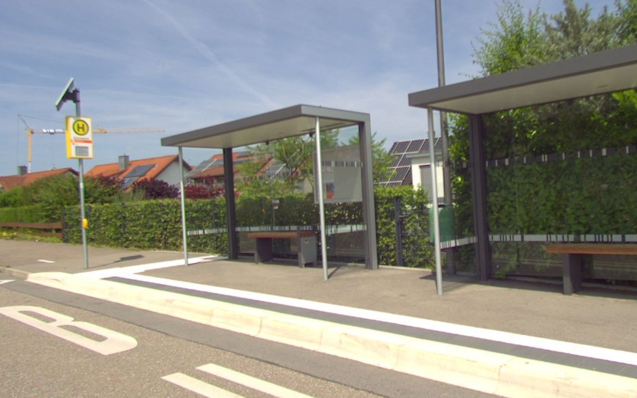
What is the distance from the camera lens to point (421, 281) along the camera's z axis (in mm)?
7829

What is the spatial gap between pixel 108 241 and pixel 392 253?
11.5 meters

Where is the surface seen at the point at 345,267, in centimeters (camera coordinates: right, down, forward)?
(49, 120, 963)

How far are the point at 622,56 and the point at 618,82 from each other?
1806mm

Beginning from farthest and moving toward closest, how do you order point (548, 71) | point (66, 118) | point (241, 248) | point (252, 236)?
point (241, 248) → point (66, 118) → point (252, 236) → point (548, 71)

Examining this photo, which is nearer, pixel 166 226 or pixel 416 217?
pixel 416 217

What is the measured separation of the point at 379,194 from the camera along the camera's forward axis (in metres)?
9.73

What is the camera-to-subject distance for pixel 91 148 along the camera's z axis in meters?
11.8

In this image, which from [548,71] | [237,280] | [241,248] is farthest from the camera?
[241,248]

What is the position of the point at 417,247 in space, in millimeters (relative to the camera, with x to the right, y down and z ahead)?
(1878, 893, 9991)

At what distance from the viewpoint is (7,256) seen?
1678 centimetres

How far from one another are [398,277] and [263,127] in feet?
10.9

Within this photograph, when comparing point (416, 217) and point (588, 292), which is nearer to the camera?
point (588, 292)

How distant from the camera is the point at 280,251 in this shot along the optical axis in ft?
37.5

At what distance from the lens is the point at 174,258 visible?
1317 centimetres

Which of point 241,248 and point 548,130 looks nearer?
point 548,130

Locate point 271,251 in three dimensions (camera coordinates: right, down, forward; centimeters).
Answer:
(-93, 104, 1088)

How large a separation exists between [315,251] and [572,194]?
4757 mm

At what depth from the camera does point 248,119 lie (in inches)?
347

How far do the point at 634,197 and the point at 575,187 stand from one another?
0.70 m

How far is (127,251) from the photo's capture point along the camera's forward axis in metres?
16.0

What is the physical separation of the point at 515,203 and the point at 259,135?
4.80 m

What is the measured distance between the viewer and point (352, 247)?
428 inches
